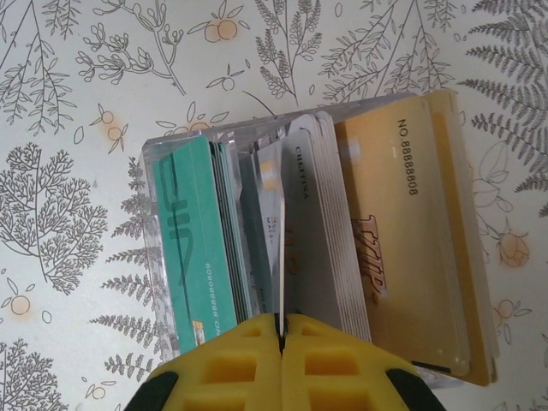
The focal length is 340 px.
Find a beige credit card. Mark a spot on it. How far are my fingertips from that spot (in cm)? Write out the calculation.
Where the fingertips would meet: at (280, 332), depth ≈ 9.3 cm
Beige credit card: at (387, 145), depth ≈ 11.2 cm
Ahead = object depth − fingertip depth = 11.2 − 9.3 = 1.9 cm
Right of the fingertips ≈ 3.6 cm
Down from the fingertips ≈ -5.6 cm
Total distance = √(ahead² + right² + down²) = √(1.9² + 3.6² + (-5.6)²) = 6.9 cm
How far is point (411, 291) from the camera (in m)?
0.11
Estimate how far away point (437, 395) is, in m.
0.18
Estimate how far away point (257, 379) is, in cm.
6.0
